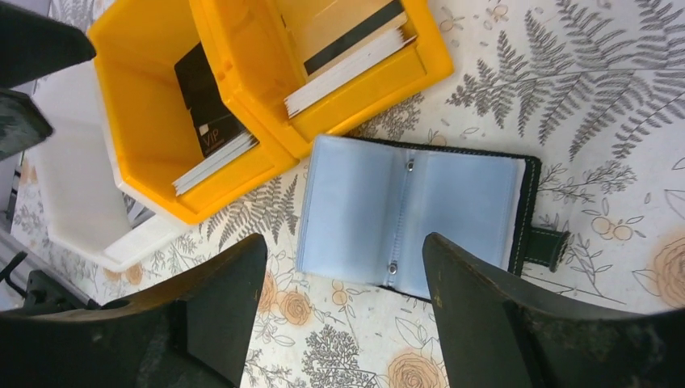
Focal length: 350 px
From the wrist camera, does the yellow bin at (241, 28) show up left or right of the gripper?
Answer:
Left.
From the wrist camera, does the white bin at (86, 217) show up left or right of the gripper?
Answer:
Left.
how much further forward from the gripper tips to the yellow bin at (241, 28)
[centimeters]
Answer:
Around 15.7 cm.
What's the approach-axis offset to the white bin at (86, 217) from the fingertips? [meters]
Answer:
Around 0.121 m.
